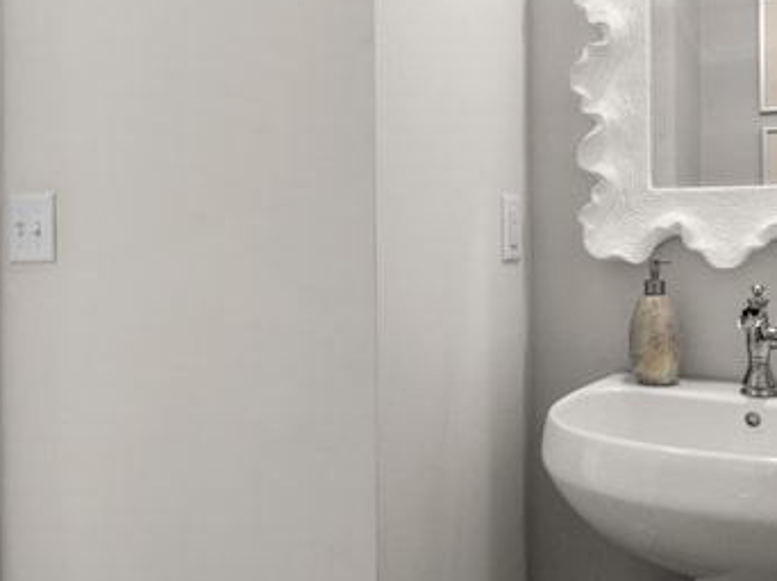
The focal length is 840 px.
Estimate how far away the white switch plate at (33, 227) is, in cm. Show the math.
Edge pixels: (30, 192), (30, 263)
Physical size ≈ 11.6 cm
Size in the image = 263 - 192 = 71 px
Depth = focal length × physical size / size in the image = 840 × 11.6 / 71 = 137.2 cm
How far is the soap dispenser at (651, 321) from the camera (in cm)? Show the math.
Edge pixels: (654, 256), (654, 386)
Physical size ≈ 21.8 cm
Size in the image = 386 - 256 = 130 px
Depth = focal length × physical size / size in the image = 840 × 21.8 / 130 = 140.9 cm
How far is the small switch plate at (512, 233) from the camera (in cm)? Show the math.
Edge pixels: (511, 195), (511, 263)
Physical size ≈ 12.7 cm
Size in the image = 263 - 195 = 68 px
Depth = focal length × physical size / size in the image = 840 × 12.7 / 68 = 156.9 cm
